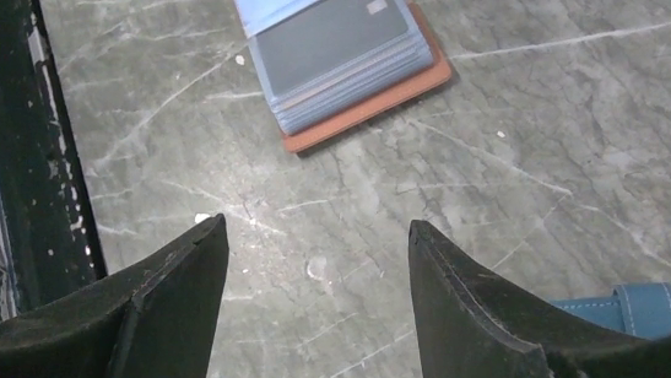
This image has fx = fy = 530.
1. If the grey credit card at <356, 21> were shoved straight away from the teal-blue wallet, which way would it slide in the camera's view, left or right?
left
2. To push the teal-blue wallet toward the grey credit card at <356, 21>, should I put my hand on the right or left side of the teal-blue wallet, as seen from the camera?
right
